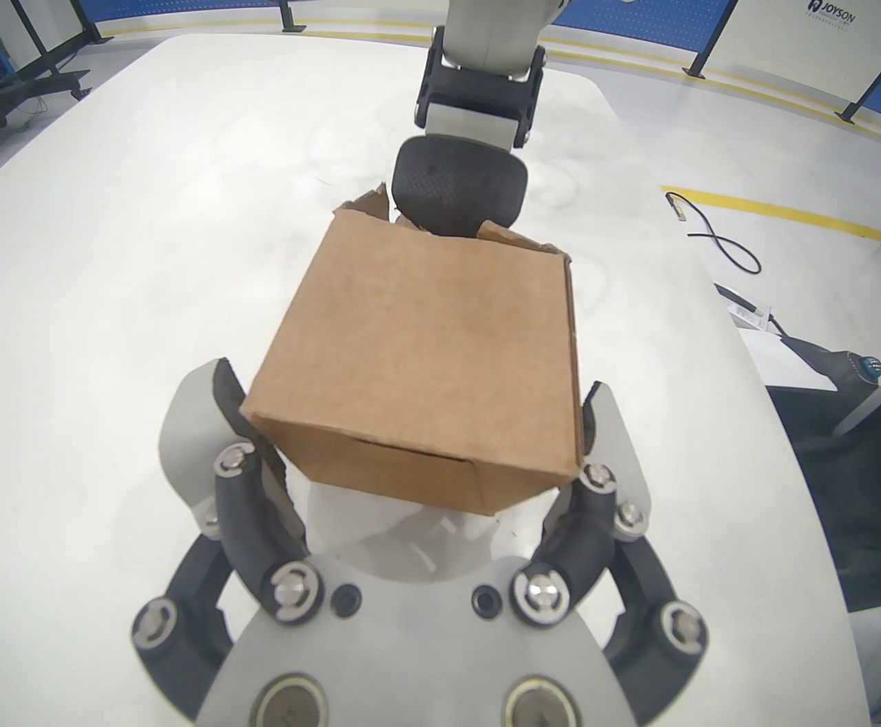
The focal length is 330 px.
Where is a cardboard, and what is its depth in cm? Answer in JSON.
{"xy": [420, 367], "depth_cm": 8.4}
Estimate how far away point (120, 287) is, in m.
0.187
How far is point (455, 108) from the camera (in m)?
0.137
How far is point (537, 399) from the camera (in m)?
0.082
